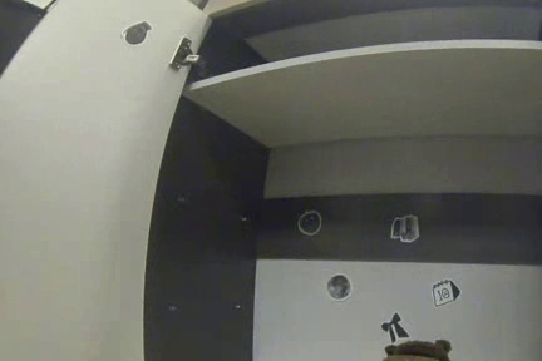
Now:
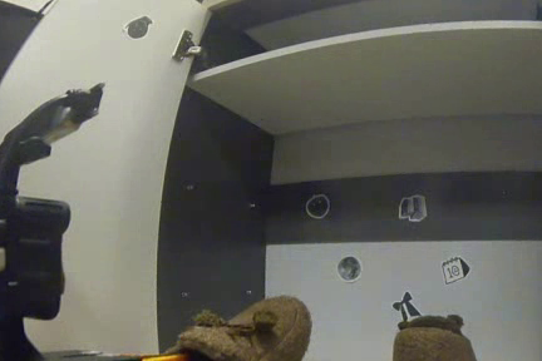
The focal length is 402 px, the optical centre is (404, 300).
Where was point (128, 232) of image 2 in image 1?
[117, 243]
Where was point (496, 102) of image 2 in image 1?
[493, 122]
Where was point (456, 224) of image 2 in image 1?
[447, 246]
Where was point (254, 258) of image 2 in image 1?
[244, 273]
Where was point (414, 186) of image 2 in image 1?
[407, 206]
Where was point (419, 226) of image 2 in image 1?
[411, 246]
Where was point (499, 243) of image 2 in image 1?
[491, 267]
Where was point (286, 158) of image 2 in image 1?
[280, 172]
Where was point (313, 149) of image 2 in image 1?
[307, 164]
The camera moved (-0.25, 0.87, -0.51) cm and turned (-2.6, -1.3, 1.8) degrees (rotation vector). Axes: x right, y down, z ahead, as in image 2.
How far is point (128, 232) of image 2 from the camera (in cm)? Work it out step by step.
In image 1: (117, 243)
Lens distortion: too large to triangulate
Estimated depth: about 38.7 cm
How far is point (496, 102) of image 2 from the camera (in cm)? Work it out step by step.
In image 1: (493, 122)
Lens distortion: too large to triangulate
Estimated depth: about 55.4 cm
